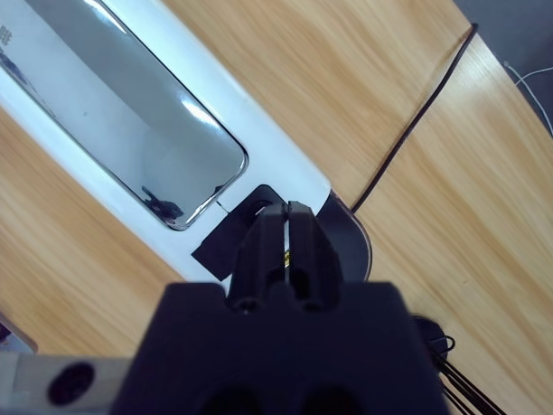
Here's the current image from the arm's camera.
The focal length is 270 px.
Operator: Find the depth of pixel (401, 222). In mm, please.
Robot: About 353 millimeters from the camera.
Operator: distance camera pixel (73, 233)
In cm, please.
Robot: Estimated at 32.4 centimeters.
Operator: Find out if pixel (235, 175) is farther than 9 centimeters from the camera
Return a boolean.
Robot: True
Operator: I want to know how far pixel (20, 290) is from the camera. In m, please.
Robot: Estimated at 0.323 meters.
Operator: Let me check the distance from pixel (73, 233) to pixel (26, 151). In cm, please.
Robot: Somewhere around 10.9 centimeters.
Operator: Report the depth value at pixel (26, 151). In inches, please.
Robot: It's roughly 12.4 inches from the lens.
